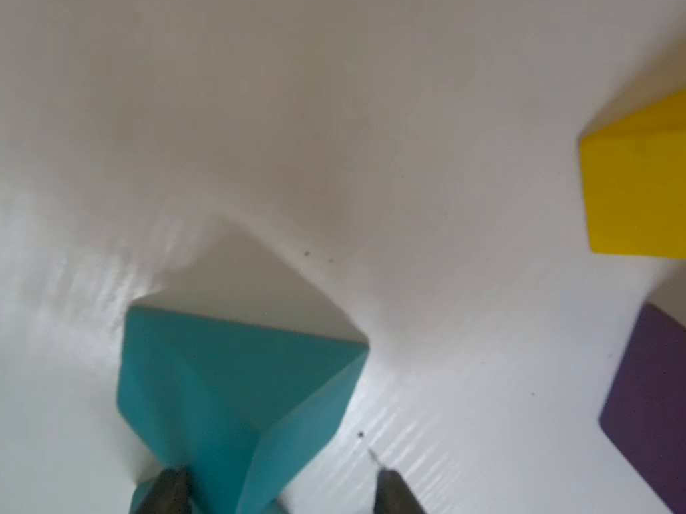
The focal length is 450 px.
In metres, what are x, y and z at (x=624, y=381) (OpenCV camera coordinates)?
(0.073, 0.031, 0.132)

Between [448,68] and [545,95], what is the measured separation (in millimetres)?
21

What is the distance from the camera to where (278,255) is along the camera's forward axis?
0.314ft

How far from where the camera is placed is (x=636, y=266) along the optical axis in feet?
0.393

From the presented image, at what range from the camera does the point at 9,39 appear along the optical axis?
6.6 cm

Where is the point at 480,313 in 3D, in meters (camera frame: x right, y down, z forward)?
(0.032, 0.013, 0.115)

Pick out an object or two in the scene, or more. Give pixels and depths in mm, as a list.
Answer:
- teal wedge (230, 382): 87 mm

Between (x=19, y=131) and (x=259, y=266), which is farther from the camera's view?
(x=259, y=266)

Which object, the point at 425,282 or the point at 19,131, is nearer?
the point at 19,131

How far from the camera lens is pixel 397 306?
0.358 feet

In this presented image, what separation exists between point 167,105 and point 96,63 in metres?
0.013

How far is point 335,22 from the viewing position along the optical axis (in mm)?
77

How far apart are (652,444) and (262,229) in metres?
0.111

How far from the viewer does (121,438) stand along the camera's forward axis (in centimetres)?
10.9

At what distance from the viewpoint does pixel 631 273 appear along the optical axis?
12.0 centimetres

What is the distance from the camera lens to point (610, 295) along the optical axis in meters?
0.122

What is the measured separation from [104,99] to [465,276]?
84 mm
